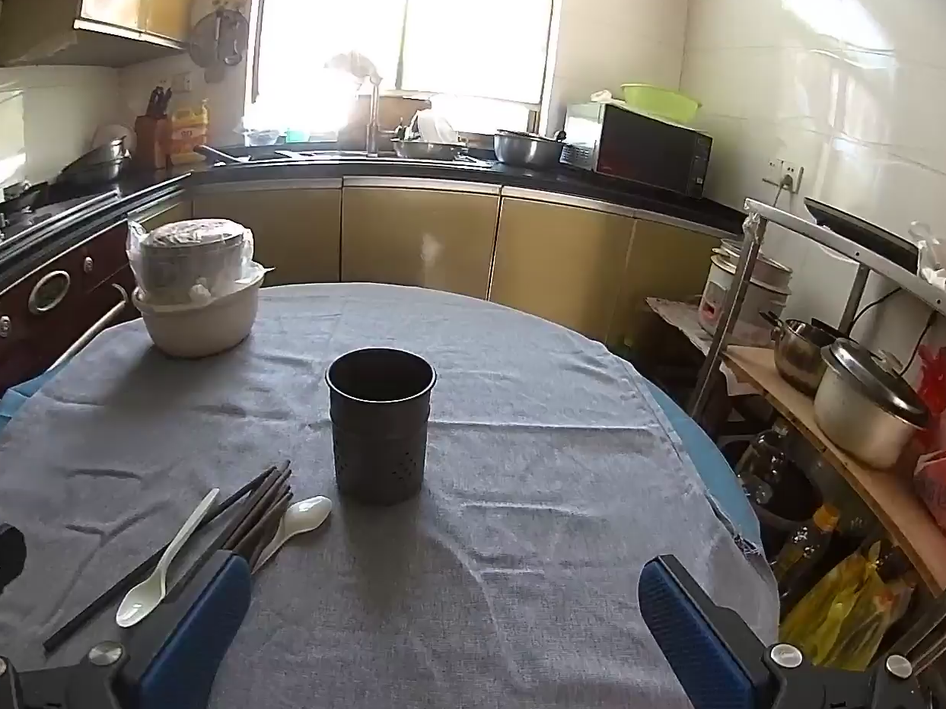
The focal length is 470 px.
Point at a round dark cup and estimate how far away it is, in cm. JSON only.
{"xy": [380, 387], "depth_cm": 37.7}
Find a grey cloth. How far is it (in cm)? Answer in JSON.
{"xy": [443, 679], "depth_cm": 25.2}
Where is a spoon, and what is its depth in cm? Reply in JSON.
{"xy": [148, 593], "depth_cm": 26.6}
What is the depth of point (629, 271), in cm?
130.3
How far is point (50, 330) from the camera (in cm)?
53.2
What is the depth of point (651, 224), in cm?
122.0
